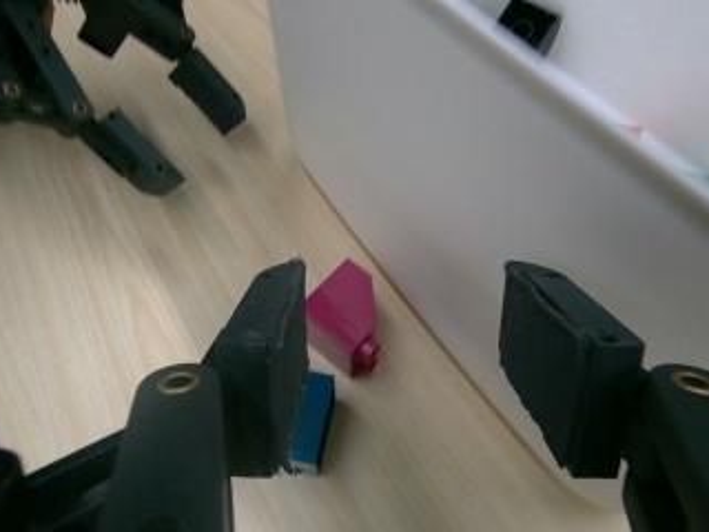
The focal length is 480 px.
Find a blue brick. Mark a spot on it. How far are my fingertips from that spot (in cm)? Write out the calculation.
Where the fingertips would meet: at (400, 293), depth ≈ 11.2 cm
Blue brick: at (315, 424), depth ≈ 16.8 cm
Forward = object depth − fingertip depth = 16.8 − 11.2 = 5.6 cm
Right of the fingertips ≈ -2.5 cm
Down from the fingertips ≈ 4.9 cm
Total distance = √(forward² + right² + down²) = √(5.6² + (-2.5)² + 4.9²) = 7.8 cm
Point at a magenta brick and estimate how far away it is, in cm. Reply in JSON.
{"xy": [342, 313], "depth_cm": 19.0}
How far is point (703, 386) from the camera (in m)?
0.065
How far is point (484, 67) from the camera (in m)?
0.099
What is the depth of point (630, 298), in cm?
9.8
